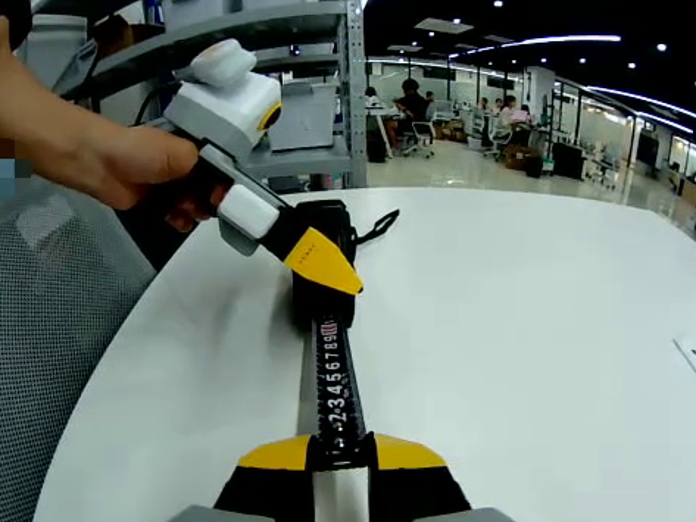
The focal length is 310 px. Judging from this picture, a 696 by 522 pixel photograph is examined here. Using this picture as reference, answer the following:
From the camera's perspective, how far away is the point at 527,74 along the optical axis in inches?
185.89

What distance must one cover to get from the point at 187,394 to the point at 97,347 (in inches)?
6.32

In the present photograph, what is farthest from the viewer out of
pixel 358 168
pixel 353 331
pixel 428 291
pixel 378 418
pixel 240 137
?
pixel 358 168

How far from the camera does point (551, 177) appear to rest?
3.878 m

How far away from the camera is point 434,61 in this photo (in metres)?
5.257

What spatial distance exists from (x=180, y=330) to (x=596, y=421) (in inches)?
13.42

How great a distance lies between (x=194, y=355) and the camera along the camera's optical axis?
21.7 cm

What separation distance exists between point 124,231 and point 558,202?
2.462 feet

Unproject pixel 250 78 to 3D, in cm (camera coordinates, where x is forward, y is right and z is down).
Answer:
(20.1, -7.3, -14.2)

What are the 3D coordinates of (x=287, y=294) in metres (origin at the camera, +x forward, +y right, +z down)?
(0.283, -0.056, 0.031)

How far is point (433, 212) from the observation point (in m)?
0.454

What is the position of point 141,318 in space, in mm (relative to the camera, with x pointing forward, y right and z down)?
(256, -205, 52)

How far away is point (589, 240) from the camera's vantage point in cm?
38.3

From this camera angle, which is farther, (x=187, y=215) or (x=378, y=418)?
(x=187, y=215)

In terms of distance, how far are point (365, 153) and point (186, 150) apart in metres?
0.832

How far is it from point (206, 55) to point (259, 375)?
0.778 ft

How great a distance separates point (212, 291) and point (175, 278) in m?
0.067

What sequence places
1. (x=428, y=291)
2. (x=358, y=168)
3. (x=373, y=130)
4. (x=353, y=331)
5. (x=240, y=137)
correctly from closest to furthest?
(x=240, y=137) → (x=353, y=331) → (x=428, y=291) → (x=358, y=168) → (x=373, y=130)

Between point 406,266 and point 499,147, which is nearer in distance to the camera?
point 406,266

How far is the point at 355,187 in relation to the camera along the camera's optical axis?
98.6cm

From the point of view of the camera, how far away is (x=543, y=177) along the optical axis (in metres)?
3.810

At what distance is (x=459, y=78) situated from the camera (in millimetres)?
5222

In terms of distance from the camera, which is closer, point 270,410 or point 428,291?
point 270,410
